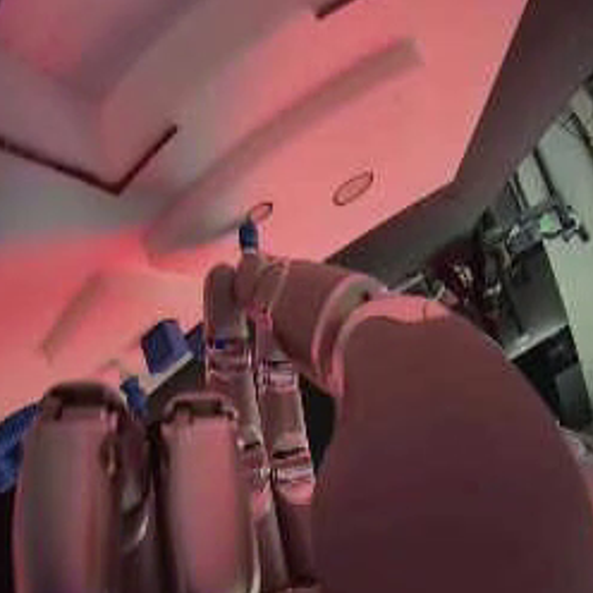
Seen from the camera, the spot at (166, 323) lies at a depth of 6.6 inches.
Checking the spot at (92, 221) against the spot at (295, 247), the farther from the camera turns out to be the spot at (295, 247).
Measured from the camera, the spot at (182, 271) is 5.6 inches away.
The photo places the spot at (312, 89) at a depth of 3.7 inches.
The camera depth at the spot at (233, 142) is 3.9 inches.
